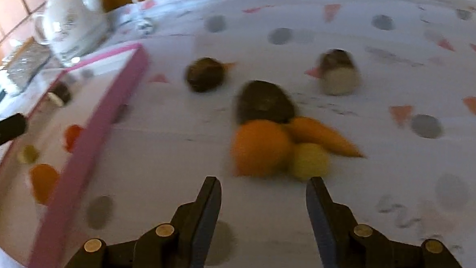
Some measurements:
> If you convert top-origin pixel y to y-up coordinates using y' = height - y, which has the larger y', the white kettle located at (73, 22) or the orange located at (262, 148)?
the white kettle
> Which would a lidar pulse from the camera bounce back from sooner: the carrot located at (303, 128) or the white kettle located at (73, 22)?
the carrot
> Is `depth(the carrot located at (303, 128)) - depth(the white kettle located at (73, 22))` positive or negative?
negative
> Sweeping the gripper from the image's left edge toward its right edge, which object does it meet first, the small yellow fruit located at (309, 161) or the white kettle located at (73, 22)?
the white kettle
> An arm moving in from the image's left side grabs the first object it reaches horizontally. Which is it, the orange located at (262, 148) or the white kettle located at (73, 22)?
the white kettle
